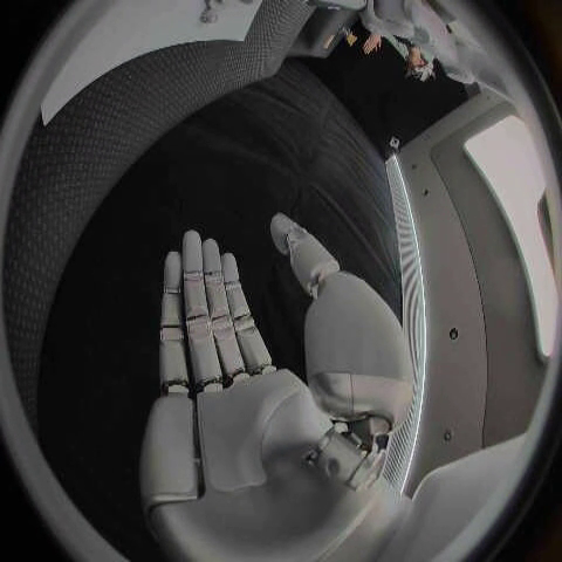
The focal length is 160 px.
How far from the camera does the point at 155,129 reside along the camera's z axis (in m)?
0.18
